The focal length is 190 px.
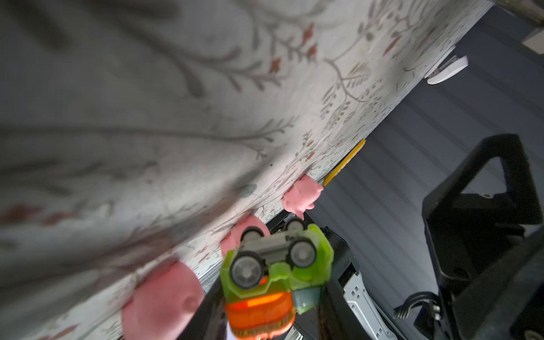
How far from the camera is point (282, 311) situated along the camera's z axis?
77mm

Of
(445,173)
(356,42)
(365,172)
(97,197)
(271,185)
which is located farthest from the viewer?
(365,172)

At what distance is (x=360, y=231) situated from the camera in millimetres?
636

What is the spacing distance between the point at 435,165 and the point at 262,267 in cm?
58.1

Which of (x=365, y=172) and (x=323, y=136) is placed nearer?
(x=323, y=136)

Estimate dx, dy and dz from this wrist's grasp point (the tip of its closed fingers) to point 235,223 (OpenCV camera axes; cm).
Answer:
(-2.5, -1.6, 4.1)

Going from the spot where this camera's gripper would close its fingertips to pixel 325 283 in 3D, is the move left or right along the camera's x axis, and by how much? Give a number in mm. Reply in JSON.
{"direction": "right", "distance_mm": 23}

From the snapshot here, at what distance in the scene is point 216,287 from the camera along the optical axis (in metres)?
0.08

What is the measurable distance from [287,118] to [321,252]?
0.05 meters

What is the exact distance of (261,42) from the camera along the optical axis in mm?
35

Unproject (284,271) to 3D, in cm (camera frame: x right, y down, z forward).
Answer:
(0.5, 3.8, 7.7)

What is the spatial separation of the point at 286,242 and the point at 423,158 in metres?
0.56

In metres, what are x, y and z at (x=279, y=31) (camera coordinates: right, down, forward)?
(0.001, -0.025, 0.037)

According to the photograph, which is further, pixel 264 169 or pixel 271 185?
pixel 271 185

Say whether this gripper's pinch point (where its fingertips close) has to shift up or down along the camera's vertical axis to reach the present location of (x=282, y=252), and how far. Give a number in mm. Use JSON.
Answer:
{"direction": "up", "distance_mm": 19}

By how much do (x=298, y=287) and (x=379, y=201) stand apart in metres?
0.59

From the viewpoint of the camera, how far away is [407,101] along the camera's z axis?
1.566 feet

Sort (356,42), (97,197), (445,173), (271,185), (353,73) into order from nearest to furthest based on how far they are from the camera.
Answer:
(97,197) < (356,42) < (353,73) < (271,185) < (445,173)

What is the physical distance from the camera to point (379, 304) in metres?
0.67

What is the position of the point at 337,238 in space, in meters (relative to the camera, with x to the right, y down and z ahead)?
(0.121, 0.117, 0.352)

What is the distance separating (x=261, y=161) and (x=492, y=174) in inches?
23.35

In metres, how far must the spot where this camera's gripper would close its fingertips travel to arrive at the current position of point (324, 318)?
0.03

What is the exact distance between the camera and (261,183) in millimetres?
109

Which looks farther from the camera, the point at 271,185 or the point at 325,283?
the point at 271,185

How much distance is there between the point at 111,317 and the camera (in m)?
0.09

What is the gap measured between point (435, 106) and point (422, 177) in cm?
16.6

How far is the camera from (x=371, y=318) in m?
0.35
